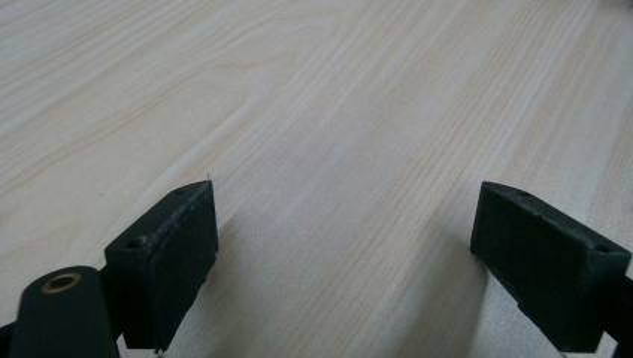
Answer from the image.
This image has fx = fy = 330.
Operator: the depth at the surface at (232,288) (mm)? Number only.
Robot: 97
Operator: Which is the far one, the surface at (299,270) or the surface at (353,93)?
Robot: surface at (353,93)
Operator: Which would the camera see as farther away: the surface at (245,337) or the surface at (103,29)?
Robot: surface at (103,29)
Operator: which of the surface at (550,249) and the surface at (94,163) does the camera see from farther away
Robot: surface at (94,163)
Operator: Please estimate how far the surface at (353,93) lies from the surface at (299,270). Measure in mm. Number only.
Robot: 74
